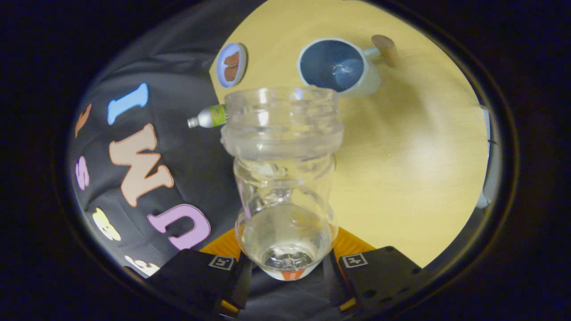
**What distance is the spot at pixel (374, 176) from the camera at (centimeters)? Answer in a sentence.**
From where the picture was taken, the spot at pixel (374, 176) is about 24.1 cm away.

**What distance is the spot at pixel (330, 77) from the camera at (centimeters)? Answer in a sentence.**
From where the picture was taken, the spot at pixel (330, 77) is about 17.4 cm away.

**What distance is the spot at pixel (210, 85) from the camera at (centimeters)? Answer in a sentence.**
From where the picture was taken, the spot at pixel (210, 85) is about 60.3 cm away.

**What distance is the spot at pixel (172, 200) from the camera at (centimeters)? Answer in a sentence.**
From where the picture was taken, the spot at pixel (172, 200) is about 51.8 cm away.

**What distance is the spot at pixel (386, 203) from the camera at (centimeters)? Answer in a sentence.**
From where the picture was taken, the spot at pixel (386, 203) is about 24.2 cm away.

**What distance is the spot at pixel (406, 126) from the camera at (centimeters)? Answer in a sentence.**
From where the picture was taken, the spot at pixel (406, 126) is about 16.2 cm away.

